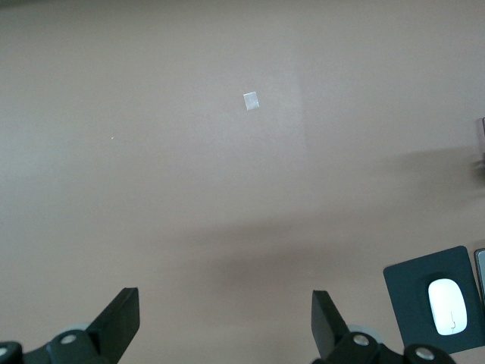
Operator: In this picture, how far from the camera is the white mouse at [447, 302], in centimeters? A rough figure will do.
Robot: Maybe 55 cm.
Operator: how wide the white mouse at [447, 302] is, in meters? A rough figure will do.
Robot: Close to 0.06 m.
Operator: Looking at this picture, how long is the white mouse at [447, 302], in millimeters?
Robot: My estimate is 107 mm.
